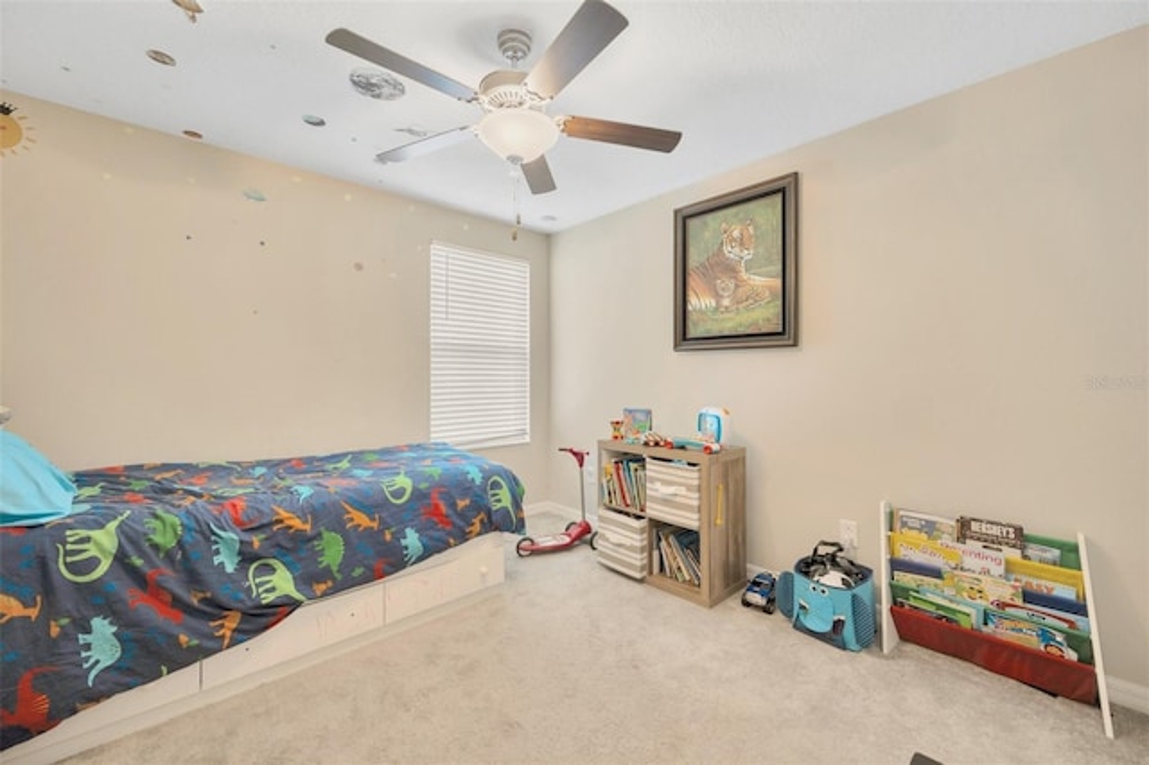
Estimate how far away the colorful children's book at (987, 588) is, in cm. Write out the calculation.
Edge pixels: (942, 580), (1022, 596)
Real span: about 32.9 cm
Span in pixels = sqrt((1022 - 942)^2 + (596 - 580)^2) = 82 px
Focal length: about 470 px
Depth = focal length * real span / span in pixels = 470 * 32.9 / 82 = 188.6 cm
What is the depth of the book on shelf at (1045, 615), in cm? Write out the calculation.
Edge pixels: (991, 604), (1089, 632)
Real span: about 38.6 cm
Span in pixels = sqrt((1089 - 991)^2 + (632 - 604)^2) = 102 px
Depth = focal length * real span / span in pixels = 470 * 38.6 / 102 = 177.9 cm
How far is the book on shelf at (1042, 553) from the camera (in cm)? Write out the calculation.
Edge pixels: (1022, 550), (1061, 557)
Real span: about 15.2 cm
Span in pixels = sqrt((1061 - 1022)^2 + (557 - 550)^2) = 40 px
Depth = focal length * real span / span in pixels = 470 * 15.2 / 40 = 178.6 cm
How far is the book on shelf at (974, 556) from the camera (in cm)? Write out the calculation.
Edge pixels: (937, 552), (1005, 562)
Real span: about 28.1 cm
Span in pixels = sqrt((1005 - 937)^2 + (562 - 552)^2) = 69 px
Depth = focal length * real span / span in pixels = 470 * 28.1 / 69 = 191.4 cm
